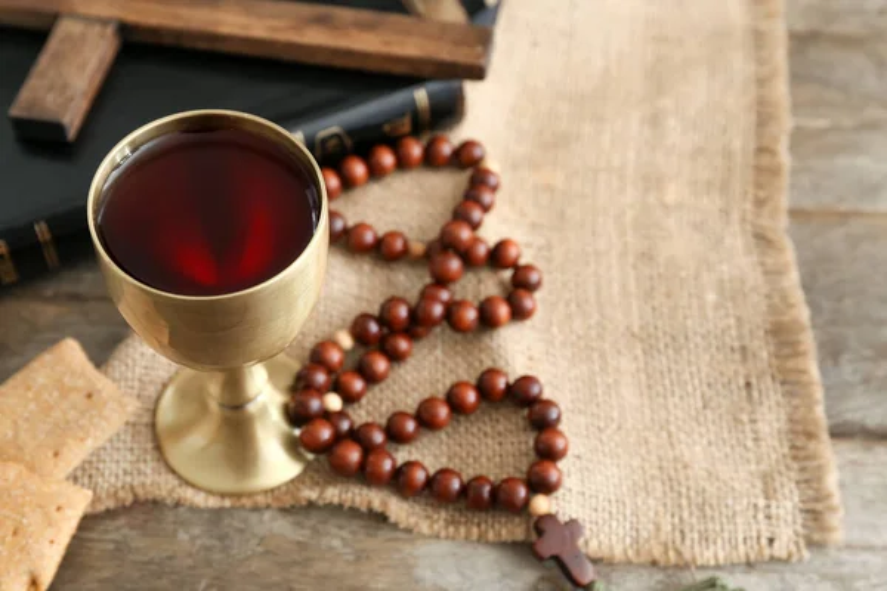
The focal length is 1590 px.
Looking at this photo, what's the depth of the chalice base @ (x=229, y=432), in m? A rough figure will do.
0.59 m
Out of the chalice cup @ (x=223, y=336) and the wooden rosary beads @ (x=420, y=322), which is closer in?
the chalice cup
am i right that point (x=633, y=83) is further from camera than the wooden cross pendant @ (x=563, y=548)
(Y/N)
Y
Give me the direct distance from the wooden rosary beads @ (x=420, y=322) to the chalice base @ (x=229, y=432). In m, please. A rough figure will do.
0.09 m
Estimate the real-world distance between the chalice cup @ (x=223, y=336) and the wooden cross pendant @ (x=563, y=548). In m, please. A rough figure will do.
0.15 m
